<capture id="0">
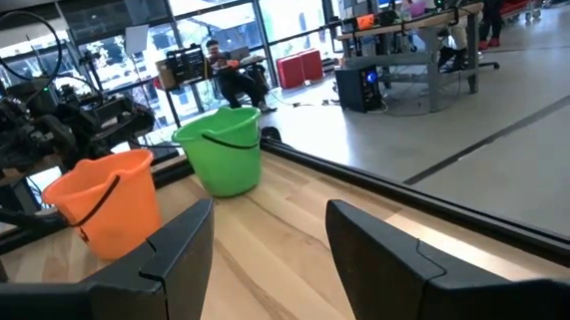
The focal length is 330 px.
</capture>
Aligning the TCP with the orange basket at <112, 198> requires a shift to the left.
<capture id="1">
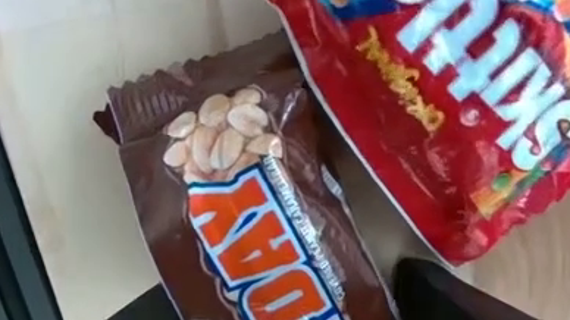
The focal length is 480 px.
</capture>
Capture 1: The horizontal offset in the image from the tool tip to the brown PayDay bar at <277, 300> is 1.0 cm left.
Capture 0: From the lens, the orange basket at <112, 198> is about 44.8 cm away.
